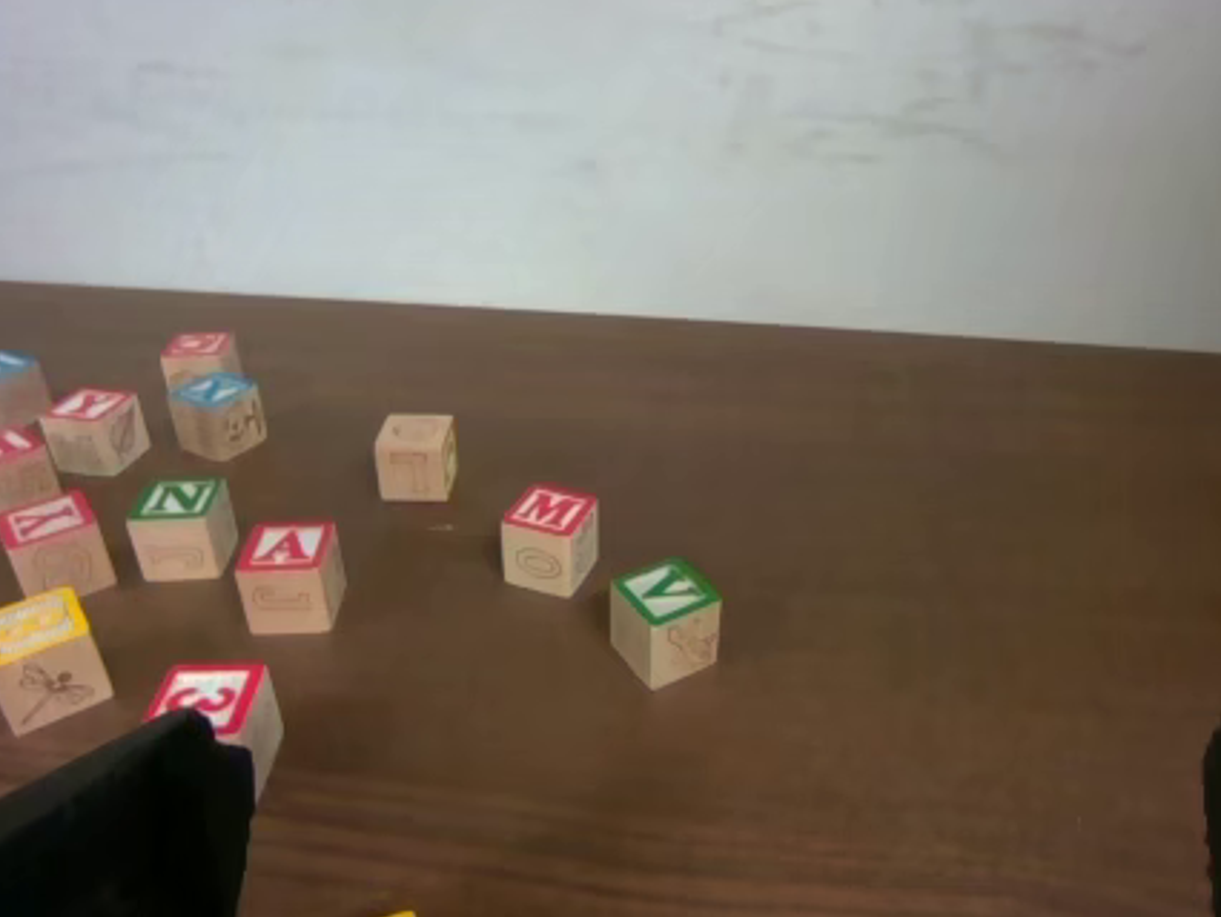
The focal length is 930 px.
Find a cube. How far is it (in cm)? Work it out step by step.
Location: (35, 646)
Edge pixels: (19, 604), (62, 716)
Span in pixels = √((62 - 19)² + (716 - 604)²) = 120 px
Real span ≈ 4.1 cm
Depth = focal length · real span / span in pixels = 930 · 4.1 / 120 = 31.8 cm
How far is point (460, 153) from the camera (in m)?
0.592
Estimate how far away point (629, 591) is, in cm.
33.5
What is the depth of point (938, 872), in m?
0.276
